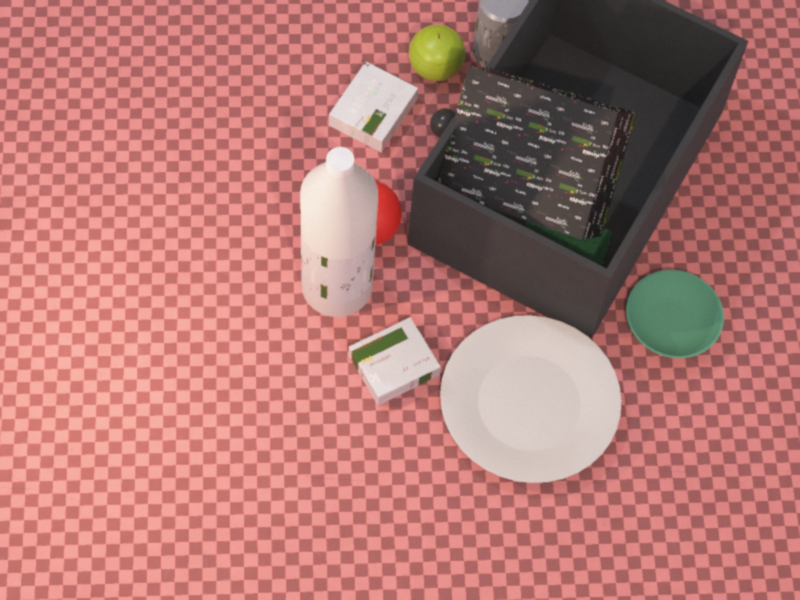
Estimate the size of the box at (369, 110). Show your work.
True size ~ 9.8 cm
Endpoints: (352, 137), (393, 76)
Apparent size = sqrt((393 - 352)**2 + (137 - 76)**2) = 73 px
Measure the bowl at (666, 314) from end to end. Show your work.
True size ~ 11.8 cm
Endpoints: (627, 314), (723, 314)
Apparent size = 723 - 627 = 96 px
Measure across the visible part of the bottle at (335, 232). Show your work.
True size ~ 8.5 cm
Endpoints: (301, 232), (375, 232)
Apparent size = 375 - 301 = 74 px
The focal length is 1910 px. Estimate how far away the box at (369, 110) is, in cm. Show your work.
Distance from the camera = focal length * true size / apparent size = 1910 * 9.8 / 73 = 256.4 cm
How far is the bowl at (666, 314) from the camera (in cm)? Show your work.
Distance from the camera = focal length * true size / apparent size = 1910 * 11.8 / 96 = 234.8 cm
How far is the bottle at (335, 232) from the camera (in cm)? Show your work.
Distance from the camera = focal length * true size / apparent size = 1910 * 8.5 / 74 = 219.4 cm
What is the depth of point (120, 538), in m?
2.22
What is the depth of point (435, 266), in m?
2.39
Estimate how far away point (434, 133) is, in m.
2.45
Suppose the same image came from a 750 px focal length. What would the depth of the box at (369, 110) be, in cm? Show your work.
Distance from the camera = focal length * true size / apparent size = 750 * 9.8 / 73 = 100.7 cm
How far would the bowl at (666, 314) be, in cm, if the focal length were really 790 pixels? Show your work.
Distance from the camera = focal length * true size / apparent size = 790 * 11.8 / 96 = 97.1 cm
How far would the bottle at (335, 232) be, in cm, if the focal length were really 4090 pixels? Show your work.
Distance from the camera = focal length * true size / apparent size = 4090 * 8.5 / 74 = 469.8 cm
